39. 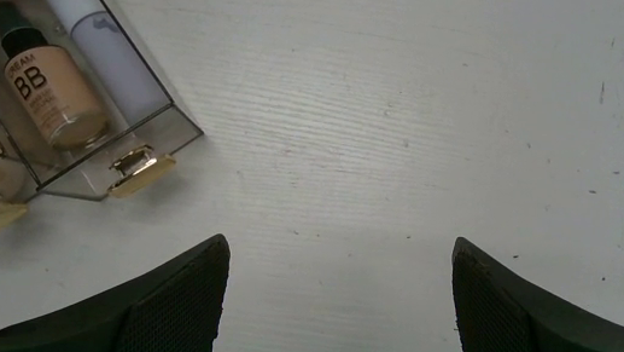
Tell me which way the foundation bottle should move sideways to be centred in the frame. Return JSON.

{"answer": "right"}

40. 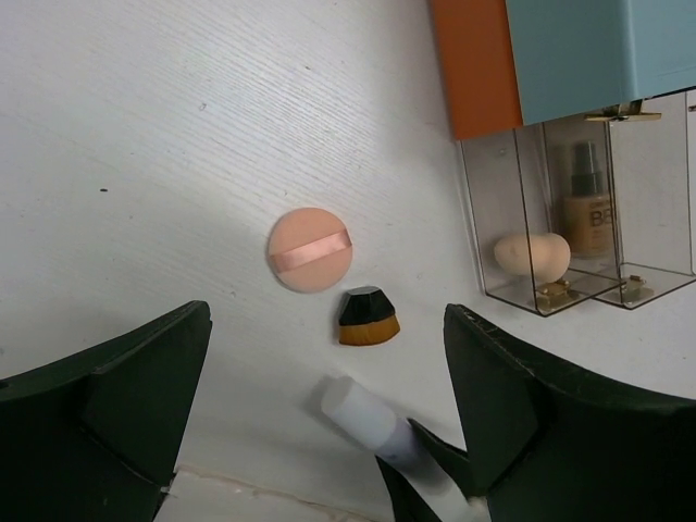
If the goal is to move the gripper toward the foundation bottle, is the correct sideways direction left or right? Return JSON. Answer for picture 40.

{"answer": "right"}

